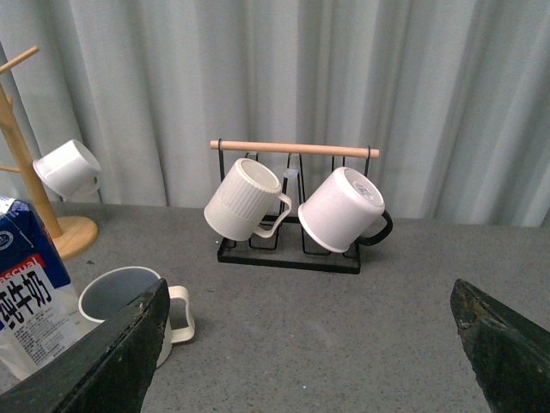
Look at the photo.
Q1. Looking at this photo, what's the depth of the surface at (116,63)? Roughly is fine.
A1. About 0.55 m.

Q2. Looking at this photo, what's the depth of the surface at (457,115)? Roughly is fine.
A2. About 0.59 m.

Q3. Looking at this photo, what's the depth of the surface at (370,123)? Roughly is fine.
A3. About 0.60 m.

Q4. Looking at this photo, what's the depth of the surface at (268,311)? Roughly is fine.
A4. About 0.46 m.

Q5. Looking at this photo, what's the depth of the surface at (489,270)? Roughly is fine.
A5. About 0.54 m.

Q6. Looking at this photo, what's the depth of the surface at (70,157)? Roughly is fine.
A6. About 0.52 m.

